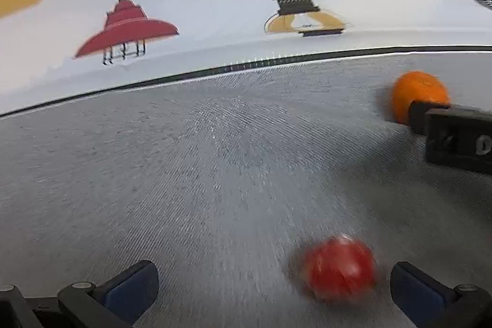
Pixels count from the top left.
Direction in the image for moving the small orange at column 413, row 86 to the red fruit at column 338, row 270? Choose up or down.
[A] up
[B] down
[B] down
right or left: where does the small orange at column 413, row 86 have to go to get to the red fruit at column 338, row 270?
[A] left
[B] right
[A] left
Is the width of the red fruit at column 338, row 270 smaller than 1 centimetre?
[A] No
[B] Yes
[A] No
